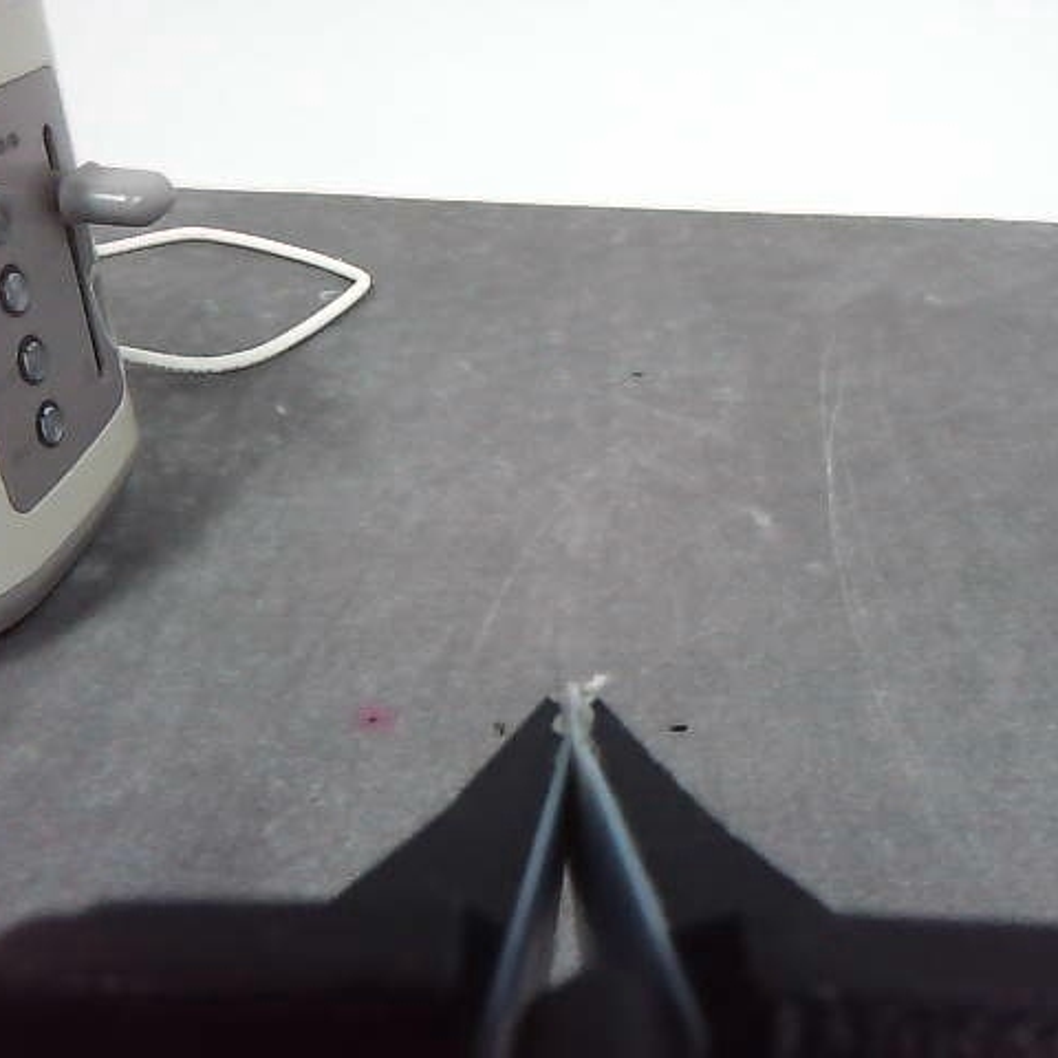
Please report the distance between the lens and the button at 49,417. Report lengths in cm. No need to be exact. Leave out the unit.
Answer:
30
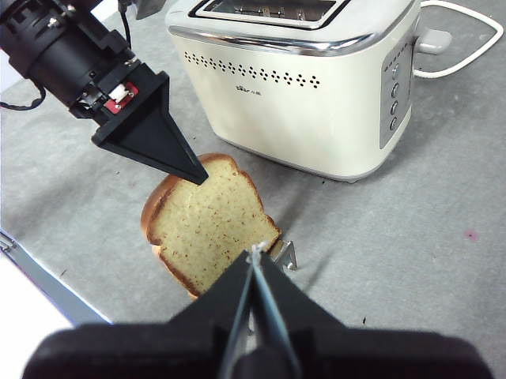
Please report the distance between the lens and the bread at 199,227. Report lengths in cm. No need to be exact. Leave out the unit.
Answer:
29
